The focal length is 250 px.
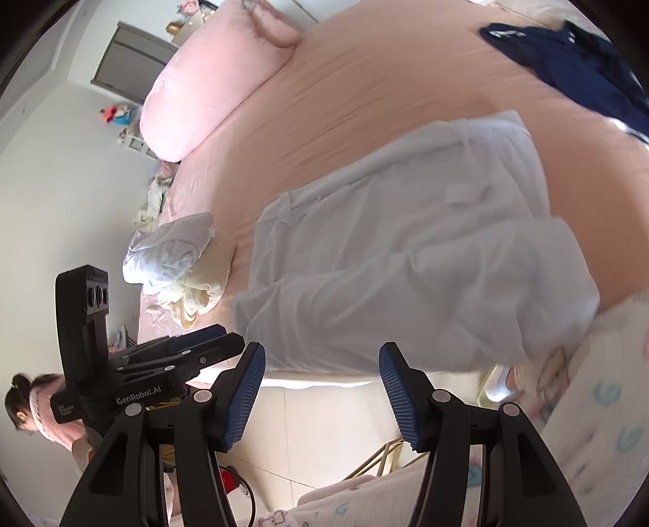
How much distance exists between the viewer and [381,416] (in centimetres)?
65.8

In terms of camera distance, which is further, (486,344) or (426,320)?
(426,320)

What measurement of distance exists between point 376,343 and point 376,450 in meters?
0.648

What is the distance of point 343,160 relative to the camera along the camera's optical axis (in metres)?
0.333

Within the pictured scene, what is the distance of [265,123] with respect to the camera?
55.7 cm

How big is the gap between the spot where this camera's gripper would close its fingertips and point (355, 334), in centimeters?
7.2

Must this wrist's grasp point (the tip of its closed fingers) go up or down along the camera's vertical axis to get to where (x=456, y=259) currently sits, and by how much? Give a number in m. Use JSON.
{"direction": "up", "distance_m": 0.052}

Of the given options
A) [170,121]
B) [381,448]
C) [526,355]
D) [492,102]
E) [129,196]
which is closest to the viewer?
[526,355]

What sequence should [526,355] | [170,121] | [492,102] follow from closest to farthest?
[526,355] < [492,102] < [170,121]

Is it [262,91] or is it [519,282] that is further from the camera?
[262,91]

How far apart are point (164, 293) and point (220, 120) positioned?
85.1 centimetres

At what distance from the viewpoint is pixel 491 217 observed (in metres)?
0.168

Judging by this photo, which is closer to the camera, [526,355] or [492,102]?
[526,355]

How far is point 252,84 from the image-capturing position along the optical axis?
70.7cm

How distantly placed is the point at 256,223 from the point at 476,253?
33.4 cm

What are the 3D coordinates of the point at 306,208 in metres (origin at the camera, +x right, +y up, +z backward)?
(-0.025, 0.098, -0.324)

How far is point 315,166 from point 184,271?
0.260 m

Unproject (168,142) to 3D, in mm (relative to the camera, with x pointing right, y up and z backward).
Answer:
(-723, 649, -862)

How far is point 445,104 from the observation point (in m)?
0.243

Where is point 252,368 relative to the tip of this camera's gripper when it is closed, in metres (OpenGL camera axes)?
(-0.031, 0.002, 0.034)

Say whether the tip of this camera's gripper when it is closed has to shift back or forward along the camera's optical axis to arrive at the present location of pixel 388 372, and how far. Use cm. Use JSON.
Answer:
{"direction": "back", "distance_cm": 3.0}

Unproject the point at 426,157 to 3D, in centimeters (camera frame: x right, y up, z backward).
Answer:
(10.3, 12.9, -22.1)

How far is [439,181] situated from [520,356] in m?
0.171

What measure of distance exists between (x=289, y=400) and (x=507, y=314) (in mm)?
906

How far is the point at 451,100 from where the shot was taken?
0.779 feet

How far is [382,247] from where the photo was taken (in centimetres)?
24.0

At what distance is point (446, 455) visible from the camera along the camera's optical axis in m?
0.048
